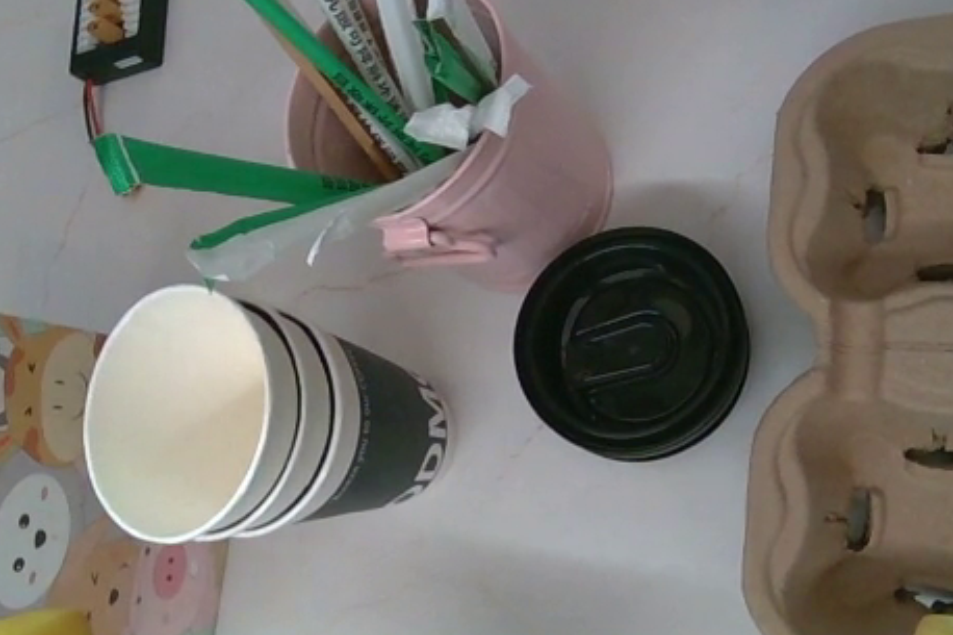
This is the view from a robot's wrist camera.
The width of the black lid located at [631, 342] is 3.5 in.
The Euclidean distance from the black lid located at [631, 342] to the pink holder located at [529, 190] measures 2.9 in.
